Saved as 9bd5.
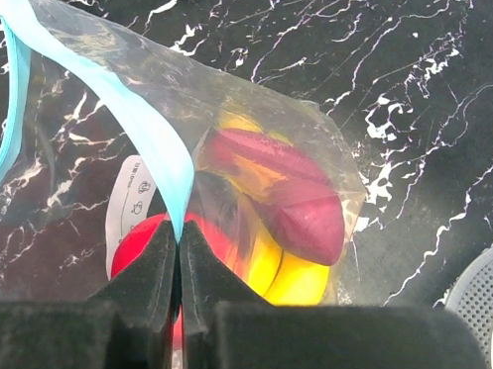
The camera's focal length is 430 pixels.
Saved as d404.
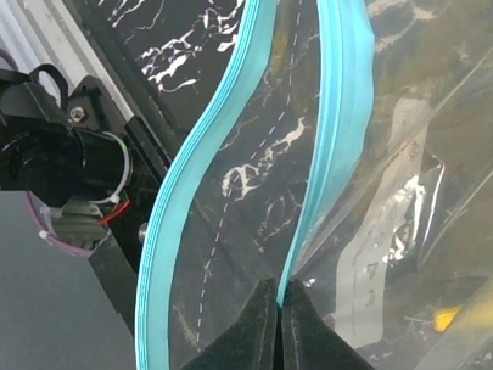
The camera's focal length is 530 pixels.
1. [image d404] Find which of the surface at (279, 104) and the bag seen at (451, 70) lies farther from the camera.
The surface at (279, 104), by depth.
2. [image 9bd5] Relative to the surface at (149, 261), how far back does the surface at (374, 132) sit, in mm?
Estimated 287 millimeters.
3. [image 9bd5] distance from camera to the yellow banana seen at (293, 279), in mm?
The depth is 295 millimeters.
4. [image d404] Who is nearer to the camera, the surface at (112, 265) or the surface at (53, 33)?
Closer: the surface at (112, 265)
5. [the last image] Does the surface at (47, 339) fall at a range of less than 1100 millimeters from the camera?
Yes
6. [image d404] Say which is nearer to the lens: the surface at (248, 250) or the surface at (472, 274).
The surface at (472, 274) sits closer.
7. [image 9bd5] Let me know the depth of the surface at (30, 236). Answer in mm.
I'd estimate 347 millimeters.
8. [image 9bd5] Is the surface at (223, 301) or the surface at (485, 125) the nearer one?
The surface at (223, 301) sits closer.
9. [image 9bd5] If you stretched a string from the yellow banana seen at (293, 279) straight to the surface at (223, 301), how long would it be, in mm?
Close to 219 millimeters.
